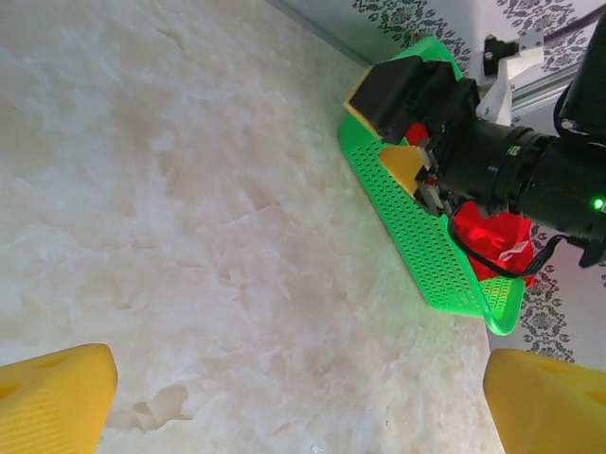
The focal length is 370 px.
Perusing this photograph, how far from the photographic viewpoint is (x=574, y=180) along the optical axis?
216 millimetres

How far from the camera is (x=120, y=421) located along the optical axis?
0.241m

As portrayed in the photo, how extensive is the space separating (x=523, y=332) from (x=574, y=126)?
0.580m

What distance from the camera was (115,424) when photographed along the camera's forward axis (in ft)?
0.784

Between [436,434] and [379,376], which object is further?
[436,434]

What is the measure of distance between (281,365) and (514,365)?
0.279m

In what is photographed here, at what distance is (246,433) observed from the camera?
0.985ft

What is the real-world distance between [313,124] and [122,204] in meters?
0.253

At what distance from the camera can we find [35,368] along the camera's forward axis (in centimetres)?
7.7

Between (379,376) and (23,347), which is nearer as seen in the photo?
(23,347)

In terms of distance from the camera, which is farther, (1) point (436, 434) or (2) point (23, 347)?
(1) point (436, 434)

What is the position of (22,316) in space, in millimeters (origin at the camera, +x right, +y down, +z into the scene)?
(-163, 51, 219)

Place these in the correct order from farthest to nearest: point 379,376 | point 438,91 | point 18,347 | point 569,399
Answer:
point 379,376, point 438,91, point 18,347, point 569,399

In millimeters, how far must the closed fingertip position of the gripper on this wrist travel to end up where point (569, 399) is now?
56

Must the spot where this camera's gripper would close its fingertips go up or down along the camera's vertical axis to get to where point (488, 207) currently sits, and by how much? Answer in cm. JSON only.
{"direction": "up", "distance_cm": 5.0}

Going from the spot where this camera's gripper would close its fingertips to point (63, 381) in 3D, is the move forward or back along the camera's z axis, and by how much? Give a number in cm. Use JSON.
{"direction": "back", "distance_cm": 1.8}

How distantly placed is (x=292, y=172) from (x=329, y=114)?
0.385 ft

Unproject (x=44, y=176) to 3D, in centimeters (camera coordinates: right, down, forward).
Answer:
(-16.6, -3.5, 24.2)

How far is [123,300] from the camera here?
0.260 meters

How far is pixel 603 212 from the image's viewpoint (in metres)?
0.207

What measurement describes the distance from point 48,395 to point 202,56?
1.138ft

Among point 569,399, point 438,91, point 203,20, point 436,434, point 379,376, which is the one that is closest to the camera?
point 569,399

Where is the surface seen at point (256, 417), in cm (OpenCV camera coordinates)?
(-3.4, 15.7, 30.9)

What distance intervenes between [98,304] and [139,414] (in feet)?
0.262

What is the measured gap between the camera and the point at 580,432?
0.212ft

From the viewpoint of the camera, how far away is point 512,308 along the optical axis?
504 millimetres

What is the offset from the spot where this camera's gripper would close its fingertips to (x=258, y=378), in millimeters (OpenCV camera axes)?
(-33, 94, 226)
